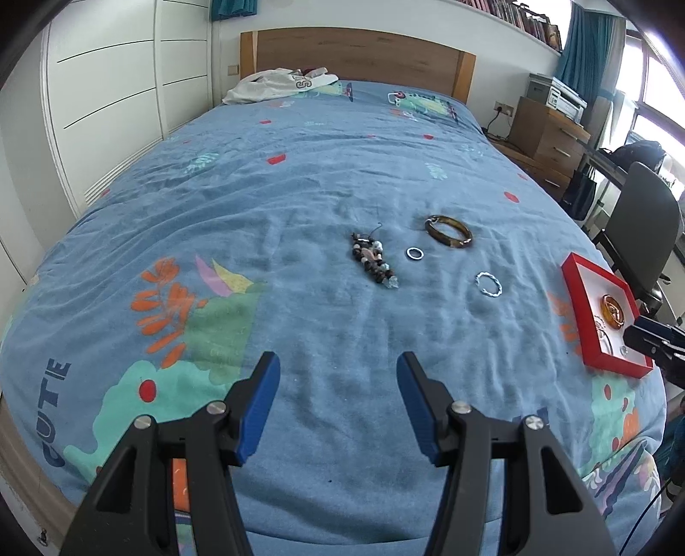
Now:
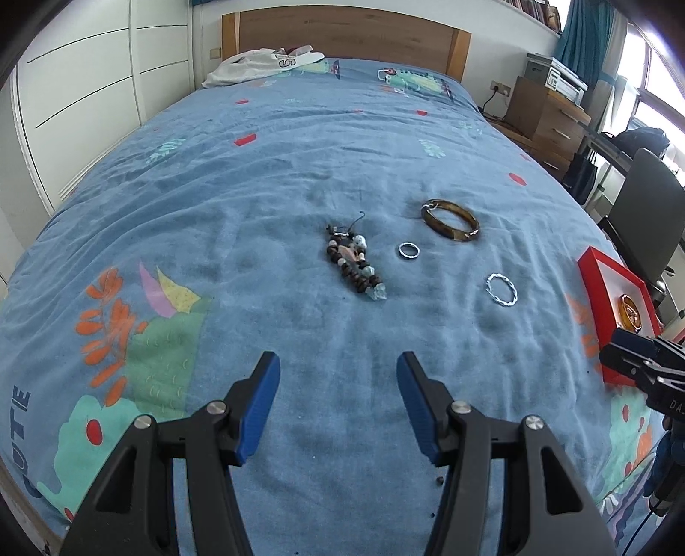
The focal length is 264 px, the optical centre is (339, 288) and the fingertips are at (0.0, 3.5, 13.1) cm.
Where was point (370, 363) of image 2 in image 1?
[387, 331]
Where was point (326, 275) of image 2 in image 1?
[353, 269]
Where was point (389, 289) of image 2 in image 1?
[400, 280]
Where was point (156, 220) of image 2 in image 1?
[207, 222]
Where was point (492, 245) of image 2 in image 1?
[482, 251]
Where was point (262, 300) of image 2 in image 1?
[305, 285]
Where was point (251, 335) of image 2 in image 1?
[297, 309]
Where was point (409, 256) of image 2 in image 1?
[415, 258]
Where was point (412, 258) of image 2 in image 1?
[417, 259]
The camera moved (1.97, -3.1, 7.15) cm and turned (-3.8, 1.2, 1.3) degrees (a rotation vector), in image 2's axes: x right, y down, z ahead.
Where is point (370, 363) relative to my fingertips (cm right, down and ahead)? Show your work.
In image 1: (387, 331)
Lens distortion: small
With the camera's turn undone = (387, 331) rotated by (3.8, -1.2, -1.3) degrees = (382, 312)
Disparity in y = 312 - 363 = -51 px
Pixels from centre = 312 - 288 = 24 px
Depth = (focal length × move down - pixels from centre × move ahead) / disparity = (264 × (-3.1) - 24 × 7.15) / (-51) = (-818.4 - 171.6) / (-51) = -990 / (-51) = 19.4 cm
Right of the camera ≈ 2.4 cm
Down from the camera ≈ 5.7 cm
Offset = (right, down, depth) - fingertips = (2.4, 5.7, 19.4) - (0.0, 3.5, 13.1) = (2.4, 2.2, 6.3) cm
Would the fingertips close on that exact spot? no
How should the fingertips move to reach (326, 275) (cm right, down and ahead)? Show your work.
In image 1: (353, 269)
Lens distortion: small
With the camera's turn undone = (353, 269) rotated by (3.8, -1.2, -1.3) degrees = (347, 251)
Disparity in y = 251 - 275 = -24 px
Pixels from centre = 251 - 288 = -37 px
Depth = (focal length × move down - pixels from centre × move ahead) / disparity = (264 × (-3.1) - (-37) × 7.15) / (-24) = (-818.4 - (-264.55)) / (-24) = -553.85 / (-24) = 23.1 cm
Right of the camera = (x - centre x) × depth / focal length = (326 - 339) × 23.1 / 264 = -1.1 cm
Down from the camera = (y - centre y) × depth / focal length = (275 - 288) × 23.1 / 264 = -1.1 cm
Offset = (right, down, depth) - fingertips = (-1.1, -1.1, 23.1) - (0.0, 3.5, 13.1) = (-1.1, -4.6, 10.0) cm
Would the fingertips close on that exact spot? no
